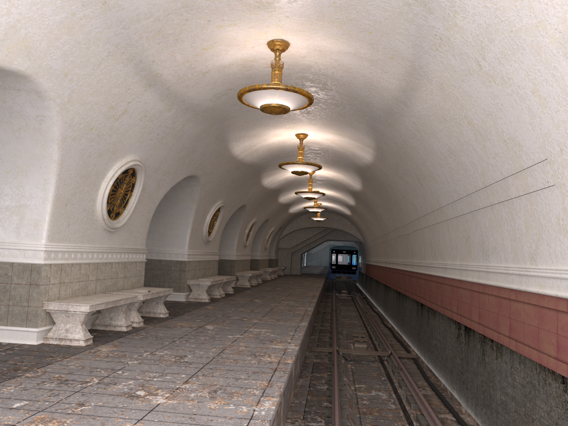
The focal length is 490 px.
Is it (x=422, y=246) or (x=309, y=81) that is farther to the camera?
(x=422, y=246)

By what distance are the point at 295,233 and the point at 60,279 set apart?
82.4ft

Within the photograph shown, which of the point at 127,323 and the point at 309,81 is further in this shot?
the point at 309,81

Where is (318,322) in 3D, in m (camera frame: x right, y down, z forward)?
(1.19, 3.77, 16.95)

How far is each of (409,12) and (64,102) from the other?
381cm

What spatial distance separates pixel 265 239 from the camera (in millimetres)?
25009

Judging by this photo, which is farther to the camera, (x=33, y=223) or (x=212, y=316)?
(x=212, y=316)

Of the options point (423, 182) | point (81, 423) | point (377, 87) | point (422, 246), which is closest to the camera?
point (81, 423)

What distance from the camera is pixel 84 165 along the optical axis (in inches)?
257

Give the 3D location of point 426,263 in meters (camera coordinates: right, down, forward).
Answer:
(3.09, 1.09, 10.65)

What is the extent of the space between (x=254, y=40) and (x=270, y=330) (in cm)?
445

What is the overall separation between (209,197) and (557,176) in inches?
364

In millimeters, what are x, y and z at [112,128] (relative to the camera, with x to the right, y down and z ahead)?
(-2321, -1147, 6671)

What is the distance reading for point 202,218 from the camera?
12.8 meters

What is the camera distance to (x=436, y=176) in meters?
8.09

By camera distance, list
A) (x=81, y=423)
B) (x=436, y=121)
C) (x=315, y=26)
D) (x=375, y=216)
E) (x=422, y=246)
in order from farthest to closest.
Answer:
(x=375, y=216)
(x=422, y=246)
(x=436, y=121)
(x=315, y=26)
(x=81, y=423)

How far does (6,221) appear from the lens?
615cm

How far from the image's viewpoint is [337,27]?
5.78 m

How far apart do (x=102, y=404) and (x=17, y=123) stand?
11.6 feet

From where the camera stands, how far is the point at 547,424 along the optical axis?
479cm

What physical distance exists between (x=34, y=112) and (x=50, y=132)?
0.28 meters

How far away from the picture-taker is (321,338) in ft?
44.7

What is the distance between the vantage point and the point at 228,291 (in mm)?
14853
